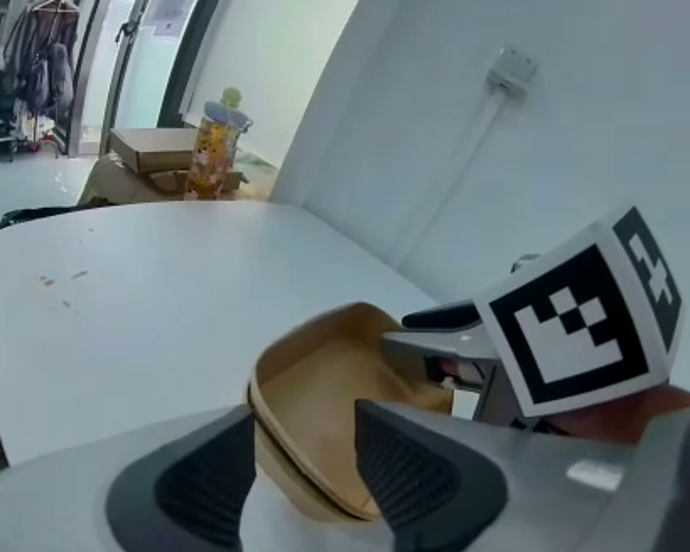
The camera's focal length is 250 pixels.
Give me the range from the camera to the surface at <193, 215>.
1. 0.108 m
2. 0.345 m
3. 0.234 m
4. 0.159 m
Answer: 2
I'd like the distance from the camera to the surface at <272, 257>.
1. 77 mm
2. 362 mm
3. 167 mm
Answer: 2
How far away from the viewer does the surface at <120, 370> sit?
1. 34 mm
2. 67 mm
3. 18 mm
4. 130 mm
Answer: 4
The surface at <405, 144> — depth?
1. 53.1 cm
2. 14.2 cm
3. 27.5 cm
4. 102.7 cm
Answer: 1
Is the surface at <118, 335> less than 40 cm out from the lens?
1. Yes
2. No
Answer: 1
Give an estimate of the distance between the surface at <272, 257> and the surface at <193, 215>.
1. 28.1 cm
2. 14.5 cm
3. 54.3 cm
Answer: 2
